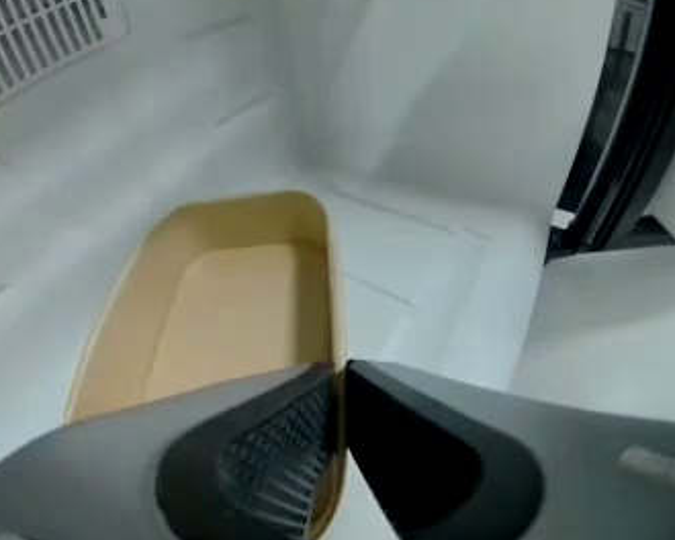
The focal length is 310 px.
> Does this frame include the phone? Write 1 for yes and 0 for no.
0
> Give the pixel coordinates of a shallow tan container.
(217, 326)
